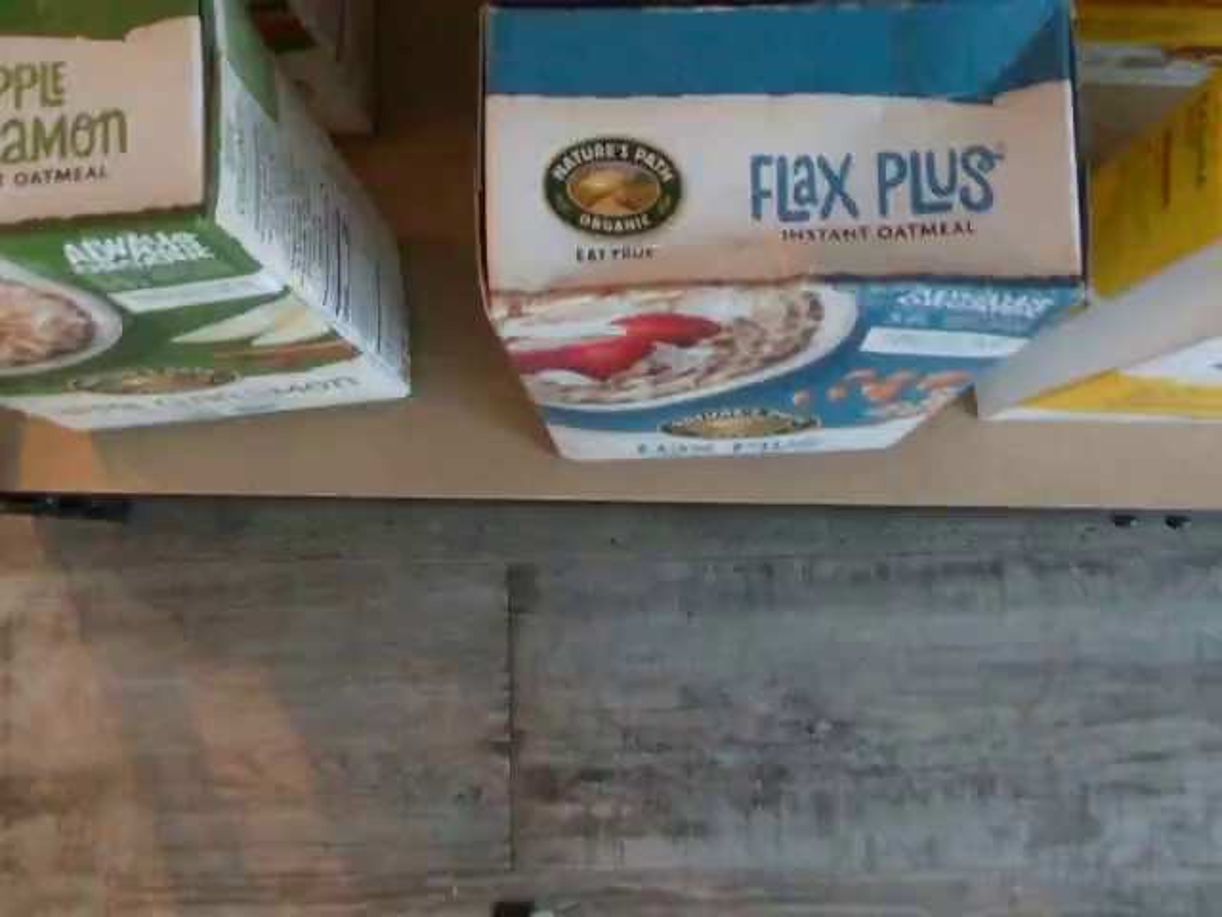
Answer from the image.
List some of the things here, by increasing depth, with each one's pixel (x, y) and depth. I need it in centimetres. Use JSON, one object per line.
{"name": "blue oatmeal box", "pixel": [709, 230], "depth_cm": 24.1}
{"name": "green oatmeal box", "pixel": [182, 239], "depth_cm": 24.2}

